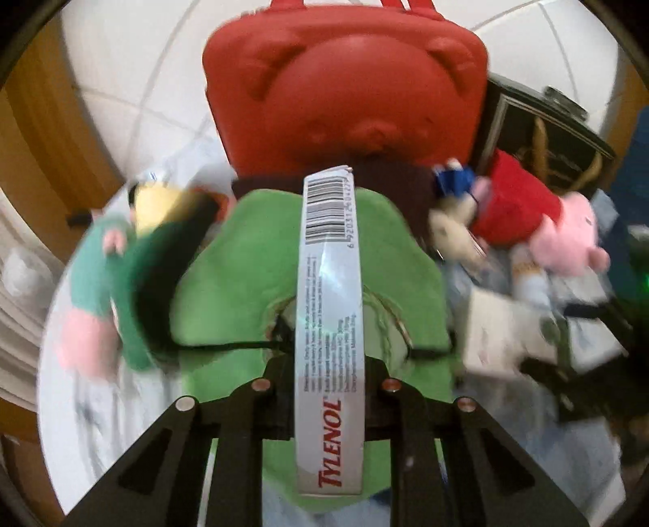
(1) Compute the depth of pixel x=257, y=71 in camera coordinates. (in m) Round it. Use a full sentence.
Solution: The distance between the lens and pixel x=257, y=71 is 0.15 metres.
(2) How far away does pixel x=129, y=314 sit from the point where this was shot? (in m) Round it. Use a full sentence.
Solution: In this image, the depth of pixel x=129, y=314 is roughly 0.15 metres.
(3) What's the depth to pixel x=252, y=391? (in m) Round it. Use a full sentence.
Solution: Along the camera's viewing axis, pixel x=252, y=391 is 0.07 metres out.
